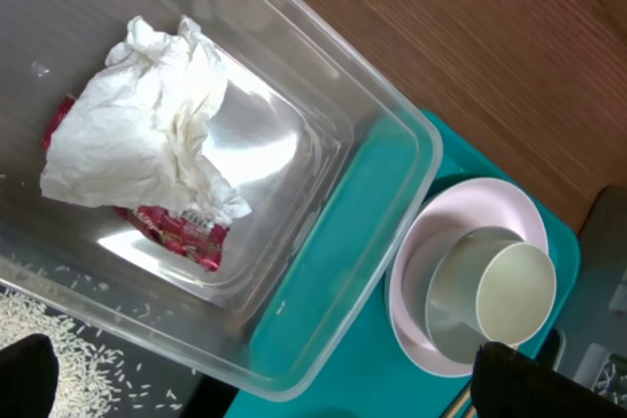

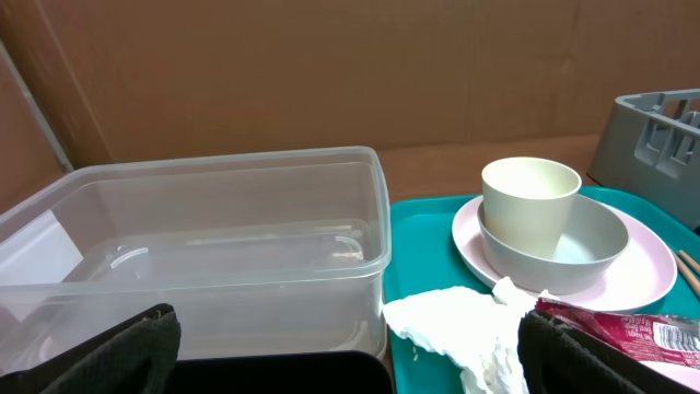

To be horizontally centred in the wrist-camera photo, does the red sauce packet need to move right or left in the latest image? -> left
